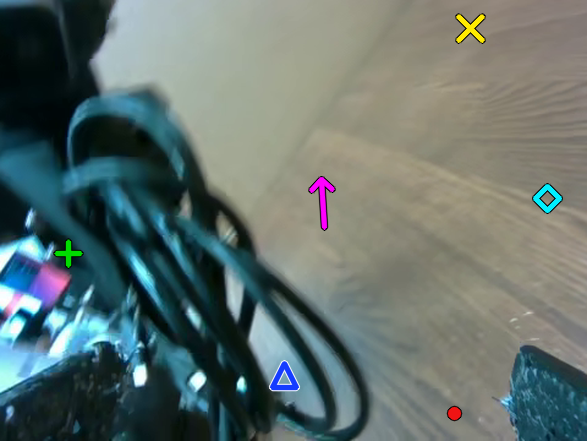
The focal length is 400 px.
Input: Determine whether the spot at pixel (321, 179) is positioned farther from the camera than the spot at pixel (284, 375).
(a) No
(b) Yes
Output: (b)
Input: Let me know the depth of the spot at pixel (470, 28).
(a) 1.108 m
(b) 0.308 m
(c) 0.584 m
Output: (c)
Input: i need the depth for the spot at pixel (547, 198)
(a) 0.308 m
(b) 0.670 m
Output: (a)
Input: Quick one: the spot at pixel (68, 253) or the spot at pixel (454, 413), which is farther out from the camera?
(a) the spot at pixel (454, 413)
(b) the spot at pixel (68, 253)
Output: (a)
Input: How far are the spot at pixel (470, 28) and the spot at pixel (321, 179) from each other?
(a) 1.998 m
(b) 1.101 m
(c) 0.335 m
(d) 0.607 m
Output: (c)
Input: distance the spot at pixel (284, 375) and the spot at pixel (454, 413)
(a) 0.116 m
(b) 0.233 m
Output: (b)
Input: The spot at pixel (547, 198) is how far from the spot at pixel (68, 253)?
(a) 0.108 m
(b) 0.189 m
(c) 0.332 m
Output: (c)
